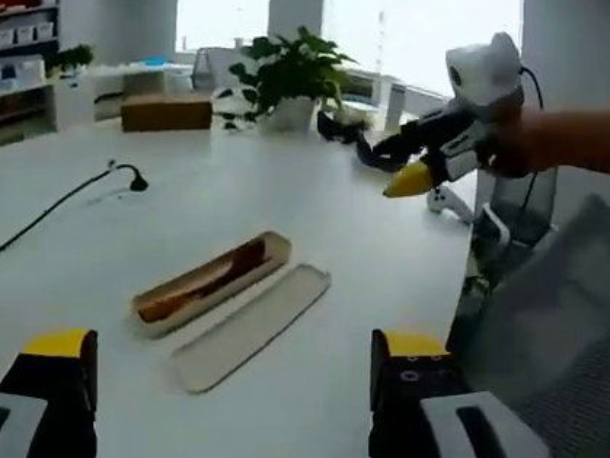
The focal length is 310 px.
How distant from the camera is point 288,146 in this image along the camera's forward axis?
2.934ft

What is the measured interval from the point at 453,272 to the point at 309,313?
0.280 m

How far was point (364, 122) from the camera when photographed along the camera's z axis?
1.154m

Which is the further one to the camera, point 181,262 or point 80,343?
point 181,262

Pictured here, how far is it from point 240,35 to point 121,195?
3.415 m

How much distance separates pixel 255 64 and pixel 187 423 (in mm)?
1018

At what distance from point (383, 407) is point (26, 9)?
6.097m

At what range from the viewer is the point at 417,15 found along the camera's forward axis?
6.431 feet

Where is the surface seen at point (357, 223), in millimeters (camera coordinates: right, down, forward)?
(99, -10, 579)

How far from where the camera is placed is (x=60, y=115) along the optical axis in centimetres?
203.9

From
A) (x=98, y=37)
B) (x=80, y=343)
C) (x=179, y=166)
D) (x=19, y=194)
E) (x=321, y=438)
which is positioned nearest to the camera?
(x=80, y=343)

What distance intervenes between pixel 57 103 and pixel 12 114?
239.2cm

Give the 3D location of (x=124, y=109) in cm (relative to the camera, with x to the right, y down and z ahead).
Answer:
(-55.4, -36.7, 78.6)

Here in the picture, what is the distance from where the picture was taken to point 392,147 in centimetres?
34.1

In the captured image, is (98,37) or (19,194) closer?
(19,194)

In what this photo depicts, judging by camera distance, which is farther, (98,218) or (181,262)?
(98,218)

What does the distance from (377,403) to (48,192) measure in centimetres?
66.7

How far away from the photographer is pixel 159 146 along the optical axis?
2.475 ft

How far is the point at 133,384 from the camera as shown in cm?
23.7

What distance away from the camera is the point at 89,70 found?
2383 millimetres

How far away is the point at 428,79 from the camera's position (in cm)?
216.8

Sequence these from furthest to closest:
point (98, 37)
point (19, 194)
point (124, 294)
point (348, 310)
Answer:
point (98, 37) > point (19, 194) > point (348, 310) > point (124, 294)

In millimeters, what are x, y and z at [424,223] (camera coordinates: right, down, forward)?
(256, -7, 624)
